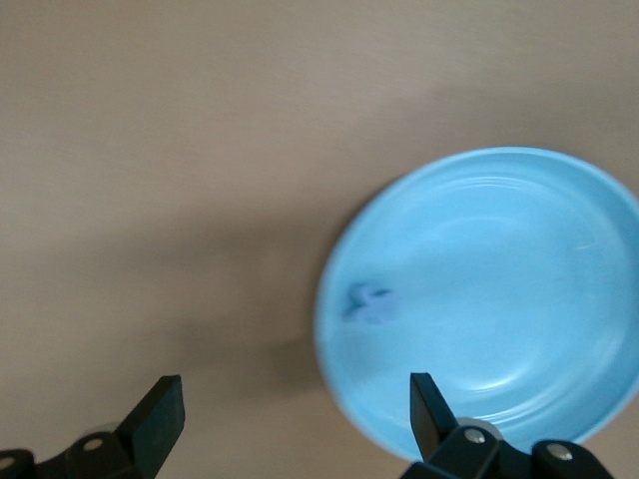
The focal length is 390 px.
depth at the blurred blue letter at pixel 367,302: 23.1 cm
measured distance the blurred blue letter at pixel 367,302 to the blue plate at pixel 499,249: 8.5 cm
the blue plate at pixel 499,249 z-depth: 23.1 cm
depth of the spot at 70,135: 21.9 cm
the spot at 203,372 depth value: 25.0 cm
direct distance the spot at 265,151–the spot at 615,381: 25.2 cm
